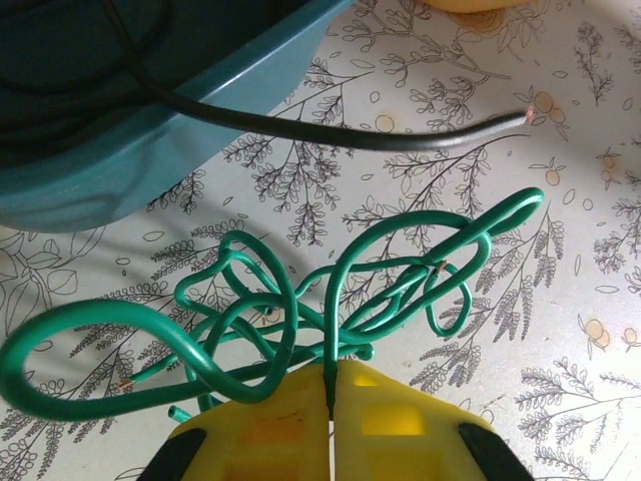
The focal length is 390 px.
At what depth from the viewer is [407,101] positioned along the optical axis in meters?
0.179

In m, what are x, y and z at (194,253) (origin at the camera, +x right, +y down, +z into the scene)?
(-0.046, 0.004, 0.140)

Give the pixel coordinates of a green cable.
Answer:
[401, 271]

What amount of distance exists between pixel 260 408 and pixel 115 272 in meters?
0.087

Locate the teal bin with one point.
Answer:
(150,150)

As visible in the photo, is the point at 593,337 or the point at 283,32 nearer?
the point at 283,32

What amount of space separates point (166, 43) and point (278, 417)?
0.149 meters

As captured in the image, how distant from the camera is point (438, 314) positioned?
157 millimetres

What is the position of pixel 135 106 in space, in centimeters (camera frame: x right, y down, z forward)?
(-7.0, -5.0, 14.4)

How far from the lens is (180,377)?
0.422 ft

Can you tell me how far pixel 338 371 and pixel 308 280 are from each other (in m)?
0.062

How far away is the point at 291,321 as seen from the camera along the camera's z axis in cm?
8.1

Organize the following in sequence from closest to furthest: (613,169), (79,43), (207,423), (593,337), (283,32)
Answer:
(207,423), (283,32), (79,43), (593,337), (613,169)

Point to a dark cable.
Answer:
(351, 135)

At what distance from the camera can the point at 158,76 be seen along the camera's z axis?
150 millimetres

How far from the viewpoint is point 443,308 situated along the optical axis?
0.159 m

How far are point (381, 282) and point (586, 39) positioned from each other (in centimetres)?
19.6

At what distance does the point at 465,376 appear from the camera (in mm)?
154

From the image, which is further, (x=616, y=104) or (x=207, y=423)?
(x=616, y=104)

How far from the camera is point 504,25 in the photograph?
208 millimetres
